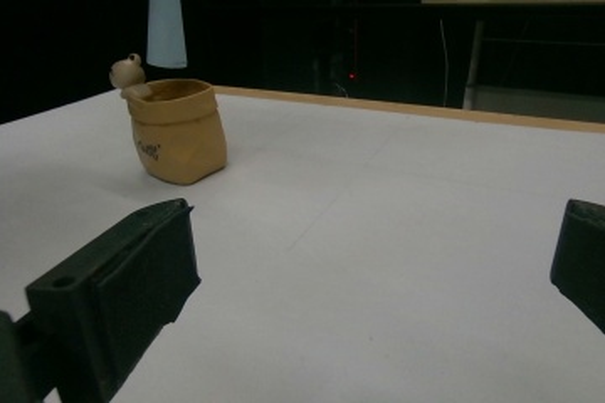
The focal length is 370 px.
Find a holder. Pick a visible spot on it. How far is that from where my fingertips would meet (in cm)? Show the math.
Where the fingertips would meet: pixel (371, 222), depth ~ 11.2 cm
Holder: pixel (178, 128), depth ~ 30.2 cm
Ahead = object depth - fingertip depth = 30.2 - 11.2 = 19.0 cm
Right of the fingertips ~ -14.4 cm
Down from the fingertips ~ -6.7 cm
Distance = sqrt(ahead**2 + right**2 + down**2) = sqrt(19.0**2 + (-14.4)**2 + (-6.7)**2) = 24.8 cm
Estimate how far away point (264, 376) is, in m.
0.170
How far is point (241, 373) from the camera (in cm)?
17.2
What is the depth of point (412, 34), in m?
1.593
